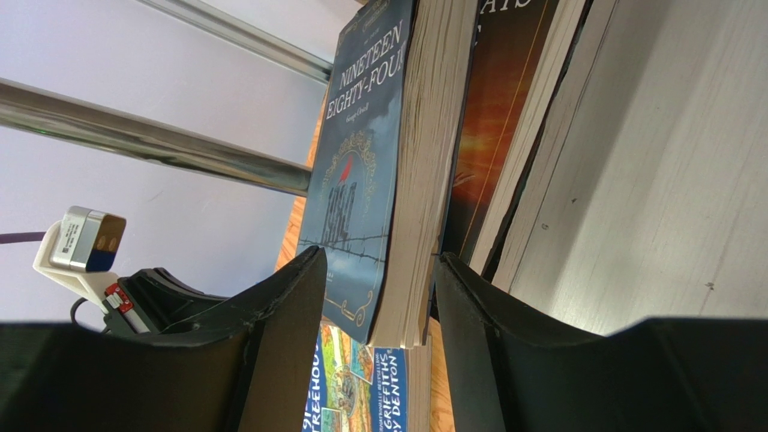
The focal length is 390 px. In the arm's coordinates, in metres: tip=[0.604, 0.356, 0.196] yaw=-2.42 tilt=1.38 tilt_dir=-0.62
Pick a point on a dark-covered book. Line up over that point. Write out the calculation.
Dark-covered book: at (350, 194)
Going straight down, the gripper lands at: (525, 290)
Gap right in the image ≈ -0.052 m
Gap up in the image ≈ 0.054 m
Image right, in the arm's axes = (cos(yaw), sin(yaw)) = (cos(-2.42), sin(-2.42)) = (-0.751, -0.661)
Image up, in the arm's axes = (-sin(yaw), cos(yaw)) = (0.661, -0.751)
Move = gap right · image right + gap up · image up = -0.052 · (-0.751, -0.661) + 0.054 · (0.661, -0.751) = (0.075, -0.006) m
New position = tip + move = (0.604, 0.356) + (0.075, -0.006) = (0.679, 0.350) m
Distance to move = √(0.075² + (-0.006)²) = 0.075 m
Already lined up (within 0.02 m)? 0.075 ≥ 0.02, so no
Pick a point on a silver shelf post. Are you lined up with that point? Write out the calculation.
Silver shelf post: at (60, 117)
Going straight down, the gripper lands at: (525, 290)
Gap right in the image ≈ -0.137 m
Gap up in the image ≈ 0.091 m
Image right, in the arm's axes = (cos(yaw), sin(yaw)) = (cos(-2.42), sin(-2.42)) = (-0.751, -0.661)
Image up, in the arm's axes = (-sin(yaw), cos(yaw)) = (0.661, -0.751)
Move = gap right · image right + gap up · image up = -0.137 · (-0.751, -0.661) + 0.091 · (0.661, -0.751) = (0.163, 0.022) m
New position = tip + move = (0.604, 0.356) + (0.163, 0.022) = (0.767, 0.378) m
Distance to move = √(0.163² + 0.022²) = 0.164 m
Lined up (within 0.02 m)? 0.164 ≥ 0.02, so no
